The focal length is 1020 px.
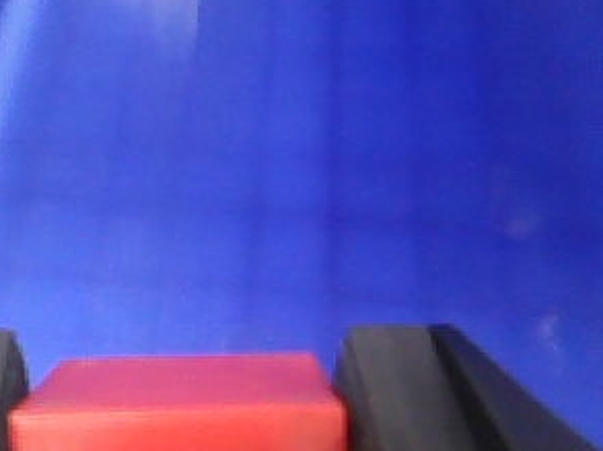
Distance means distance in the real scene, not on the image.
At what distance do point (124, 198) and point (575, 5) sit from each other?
0.23 metres

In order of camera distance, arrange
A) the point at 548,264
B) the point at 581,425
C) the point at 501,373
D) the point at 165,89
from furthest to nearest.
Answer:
the point at 165,89, the point at 548,264, the point at 581,425, the point at 501,373

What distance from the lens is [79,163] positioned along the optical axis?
0.42m

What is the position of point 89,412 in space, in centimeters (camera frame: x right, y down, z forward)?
(-2.0, 1.8, 9.6)

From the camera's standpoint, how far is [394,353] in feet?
0.36

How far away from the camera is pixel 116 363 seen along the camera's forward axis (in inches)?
4.72

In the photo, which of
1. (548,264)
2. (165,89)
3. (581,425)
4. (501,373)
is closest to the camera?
(501,373)

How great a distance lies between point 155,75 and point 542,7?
183mm

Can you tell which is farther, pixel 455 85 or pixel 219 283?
pixel 455 85

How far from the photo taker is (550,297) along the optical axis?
39.9cm

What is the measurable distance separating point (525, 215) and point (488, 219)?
0.048ft

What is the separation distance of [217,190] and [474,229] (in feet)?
0.34

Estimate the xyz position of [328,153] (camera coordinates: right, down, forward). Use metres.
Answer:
(0.011, -0.030, 0.431)

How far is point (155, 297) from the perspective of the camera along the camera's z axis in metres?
0.39

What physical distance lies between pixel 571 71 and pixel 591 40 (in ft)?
0.07

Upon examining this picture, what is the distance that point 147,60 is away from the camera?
1.491 feet

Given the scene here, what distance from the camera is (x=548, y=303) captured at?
39.8cm

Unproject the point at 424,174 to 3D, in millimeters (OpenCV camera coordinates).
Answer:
(50, -22, 428)

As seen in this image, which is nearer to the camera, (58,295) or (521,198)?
(58,295)

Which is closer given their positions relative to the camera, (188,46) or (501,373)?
(501,373)

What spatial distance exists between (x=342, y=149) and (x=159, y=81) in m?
0.09

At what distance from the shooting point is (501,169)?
1.414 feet

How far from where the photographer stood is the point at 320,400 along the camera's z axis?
0.330 ft
